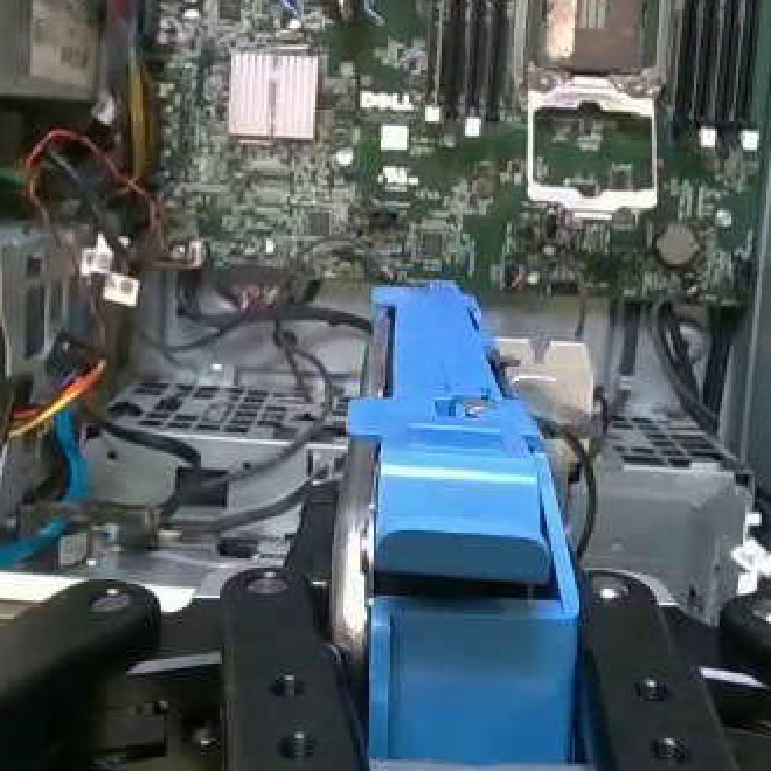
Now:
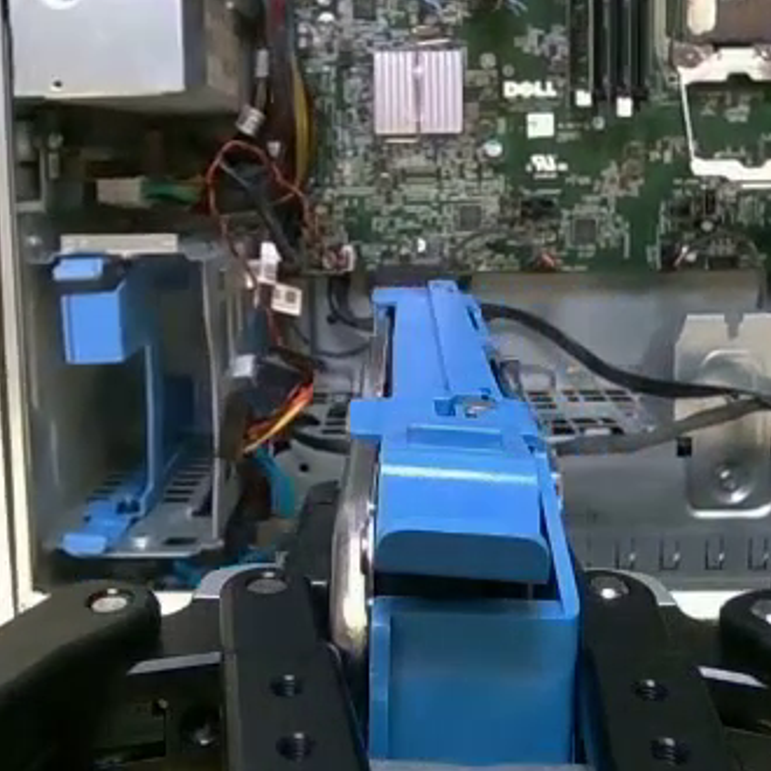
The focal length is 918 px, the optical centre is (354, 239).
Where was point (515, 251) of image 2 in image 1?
[361, 260]
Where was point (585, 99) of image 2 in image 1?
[434, 116]
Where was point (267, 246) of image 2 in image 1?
[100, 236]
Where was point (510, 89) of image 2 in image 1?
[367, 100]
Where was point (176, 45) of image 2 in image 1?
out of view
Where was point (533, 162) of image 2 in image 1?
[385, 173]
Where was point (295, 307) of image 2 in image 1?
[131, 297]
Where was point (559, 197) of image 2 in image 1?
[408, 210]
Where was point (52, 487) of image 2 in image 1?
out of view
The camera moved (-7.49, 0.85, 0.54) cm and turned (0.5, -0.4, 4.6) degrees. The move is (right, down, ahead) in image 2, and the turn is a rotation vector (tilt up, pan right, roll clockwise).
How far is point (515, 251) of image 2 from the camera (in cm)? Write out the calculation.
Same point in image 1: (361, 260)
Lens distortion: small
Without the rotation = (361, 260) rotated by (-0.5, 0.4, -4.6) degrees = (369, 267)
Shift in x = 369 - 515 = -146 px
Pixels from centre = 369 - 354 = 15 px
Depth = (focal length × move right - pixels from centre × move ahead) / shift = (918 × (-7.49) - 15 × 0.54) / (-146) = (-6875.82 - 8.1) / (-146) = -6883.92 / (-146) = 47.2 cm
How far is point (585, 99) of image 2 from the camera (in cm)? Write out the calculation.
Same point in image 1: (434, 116)
Lens distortion: small
Without the rotation = (434, 116) rotated by (-0.5, 0.4, -4.6) degrees = (431, 118)
Shift in x = 431 - 585 = -154 px
Pixels from centre = 431 - 354 = 77 px
Depth = (focal length × move right - pixels from centre × move ahead) / shift = (918 × (-7.49) - 77 × 0.54) / (-154) = (-6875.82 - 41.58) / (-154) = -6917.4 / (-154) = 44.9 cm
